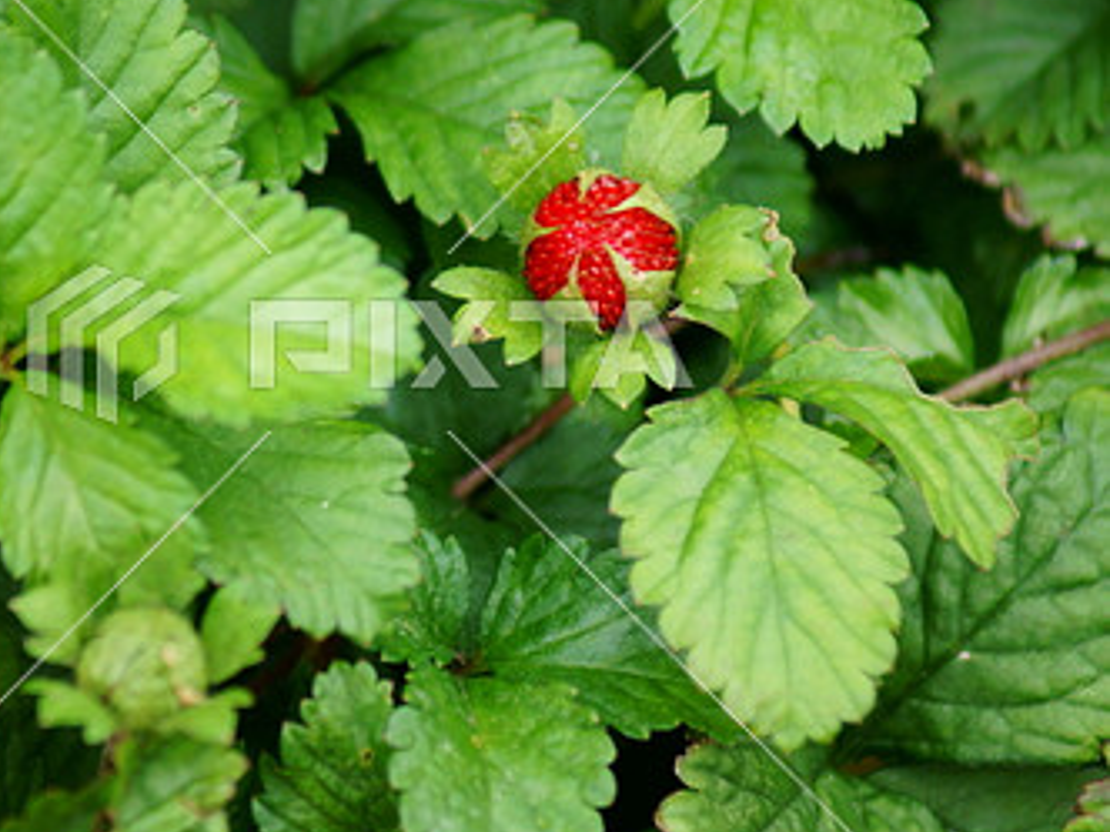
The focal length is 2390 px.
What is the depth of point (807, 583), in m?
0.167
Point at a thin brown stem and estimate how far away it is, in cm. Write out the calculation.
Pixel: (526, 436)
Edge pixels: (453, 496), (687, 322)
Apparent span = sqrt((687 - 453)**2 + (496 - 322)**2) = 292 px
Actual span ~ 2.5 cm
Distance = focal length * actual span / apparent span = 2390 * 2.5 / 292 = 20.5 cm
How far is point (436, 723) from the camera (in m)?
0.169
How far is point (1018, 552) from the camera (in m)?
0.183
